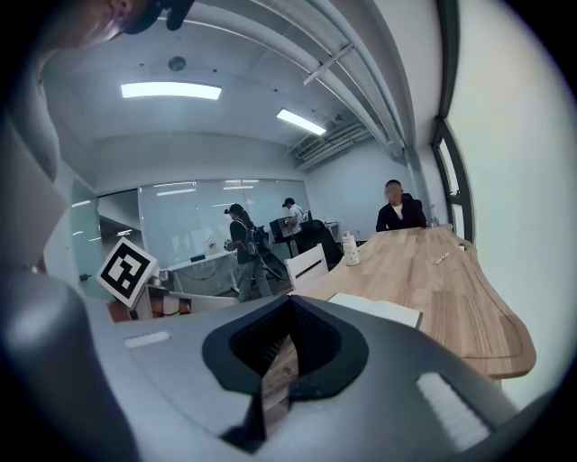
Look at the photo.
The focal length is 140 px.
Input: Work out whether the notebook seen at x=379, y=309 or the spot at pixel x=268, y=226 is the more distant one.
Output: the spot at pixel x=268, y=226
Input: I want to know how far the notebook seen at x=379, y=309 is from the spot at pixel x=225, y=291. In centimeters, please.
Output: Just about 287 cm.
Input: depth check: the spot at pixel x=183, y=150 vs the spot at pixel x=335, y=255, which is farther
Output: My answer is the spot at pixel x=183, y=150.
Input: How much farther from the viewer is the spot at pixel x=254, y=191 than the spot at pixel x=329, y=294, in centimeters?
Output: I'd say 275 cm.
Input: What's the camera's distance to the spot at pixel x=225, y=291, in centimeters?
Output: Looks like 247 cm.
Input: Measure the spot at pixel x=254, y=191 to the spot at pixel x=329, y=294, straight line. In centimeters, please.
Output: Roughly 317 cm in a straight line.
